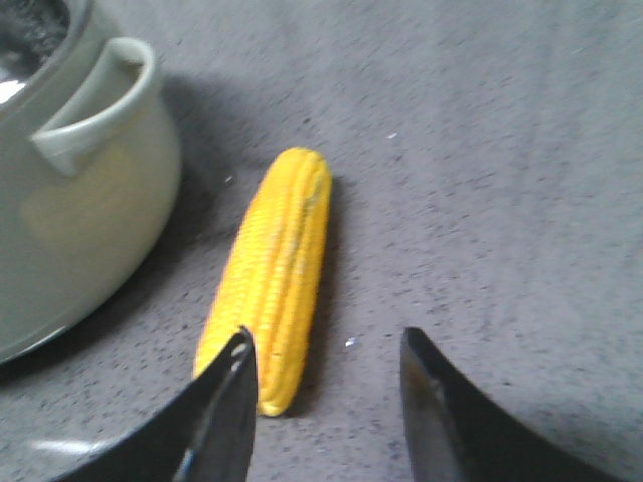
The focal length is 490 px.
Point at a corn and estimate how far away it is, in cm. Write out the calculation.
Position in the image: (266, 293)
Edges: (228, 263), (315, 291)
Span in the image = sqrt((315 - 228)^2 + (291 - 263)^2) = 91 px
Physical span: about 4.5 cm
Depth = focal length * physical span / span in the image = 490 * 4.5 / 91 = 24.2 cm
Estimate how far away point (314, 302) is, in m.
0.25
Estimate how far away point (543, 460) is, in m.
0.06
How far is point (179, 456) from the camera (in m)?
0.07
